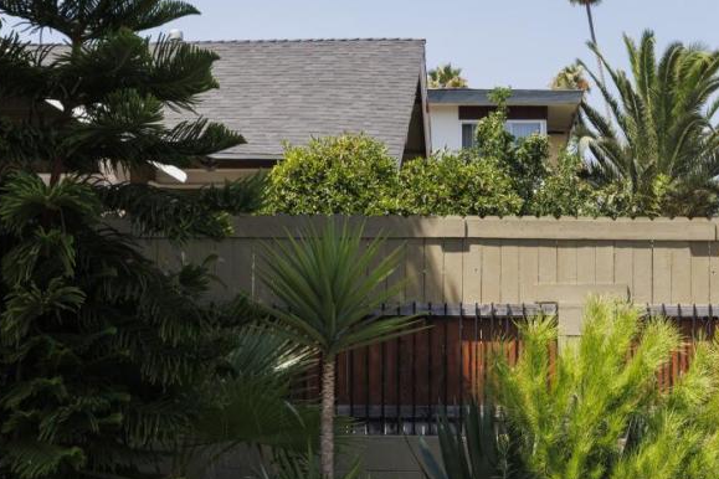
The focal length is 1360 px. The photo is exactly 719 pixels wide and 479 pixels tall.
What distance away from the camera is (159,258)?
33.2 feet

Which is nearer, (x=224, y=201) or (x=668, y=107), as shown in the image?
(x=224, y=201)

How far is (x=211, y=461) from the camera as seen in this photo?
888cm

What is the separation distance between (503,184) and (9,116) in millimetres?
9489

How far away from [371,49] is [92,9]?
667 inches

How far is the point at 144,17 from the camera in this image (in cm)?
808

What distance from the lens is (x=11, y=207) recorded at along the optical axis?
7.42 meters

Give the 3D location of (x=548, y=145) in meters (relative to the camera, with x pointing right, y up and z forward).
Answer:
(3.76, 1.87, 27.05)

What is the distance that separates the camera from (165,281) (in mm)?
7974

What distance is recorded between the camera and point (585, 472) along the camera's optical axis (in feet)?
23.7

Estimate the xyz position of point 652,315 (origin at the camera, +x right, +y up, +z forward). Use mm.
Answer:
(2114, -551, 9713)

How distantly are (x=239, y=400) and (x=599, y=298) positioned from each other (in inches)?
90.2

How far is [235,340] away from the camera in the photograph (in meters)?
8.01

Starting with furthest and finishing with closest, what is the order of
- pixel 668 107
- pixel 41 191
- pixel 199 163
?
1. pixel 668 107
2. pixel 199 163
3. pixel 41 191

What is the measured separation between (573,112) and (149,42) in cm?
2470

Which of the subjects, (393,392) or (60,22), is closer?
(60,22)

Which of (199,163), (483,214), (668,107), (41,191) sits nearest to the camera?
(41,191)

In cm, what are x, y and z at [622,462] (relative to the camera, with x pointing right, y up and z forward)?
(140, -119, 718)

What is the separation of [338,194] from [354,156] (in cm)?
66

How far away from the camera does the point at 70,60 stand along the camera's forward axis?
7952 mm

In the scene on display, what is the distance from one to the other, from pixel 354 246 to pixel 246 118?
13392mm

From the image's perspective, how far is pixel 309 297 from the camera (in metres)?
8.31

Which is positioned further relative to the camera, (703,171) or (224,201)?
(703,171)
